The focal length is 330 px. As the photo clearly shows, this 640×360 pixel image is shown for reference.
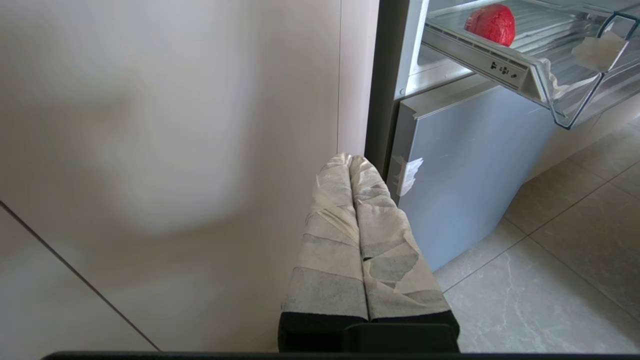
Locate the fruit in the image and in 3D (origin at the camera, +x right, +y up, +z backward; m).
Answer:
(491,24), at (0.279, 0.254, -0.533)

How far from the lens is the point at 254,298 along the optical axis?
2.647 feet

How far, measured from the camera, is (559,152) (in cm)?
147.2

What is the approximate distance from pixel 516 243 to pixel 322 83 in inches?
46.81

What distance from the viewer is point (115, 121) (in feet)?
1.26

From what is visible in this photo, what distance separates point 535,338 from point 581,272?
0.36 meters

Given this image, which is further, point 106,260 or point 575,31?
point 575,31

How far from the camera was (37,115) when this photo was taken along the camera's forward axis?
0.34 m

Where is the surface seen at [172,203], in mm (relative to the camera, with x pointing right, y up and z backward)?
(-223, -34, -500)

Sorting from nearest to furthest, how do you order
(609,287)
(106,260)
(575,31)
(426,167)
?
(106,260), (426,167), (575,31), (609,287)

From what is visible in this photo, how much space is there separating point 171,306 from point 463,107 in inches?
26.79

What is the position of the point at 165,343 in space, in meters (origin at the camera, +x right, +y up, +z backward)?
(-0.339, -0.358, -0.721)

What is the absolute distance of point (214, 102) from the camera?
434 millimetres

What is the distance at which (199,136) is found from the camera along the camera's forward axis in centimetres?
45.3

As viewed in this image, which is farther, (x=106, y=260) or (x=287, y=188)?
(x=287, y=188)

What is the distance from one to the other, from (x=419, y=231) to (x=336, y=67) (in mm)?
534

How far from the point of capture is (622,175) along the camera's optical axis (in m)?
1.56

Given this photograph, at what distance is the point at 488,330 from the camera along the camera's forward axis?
1.08m
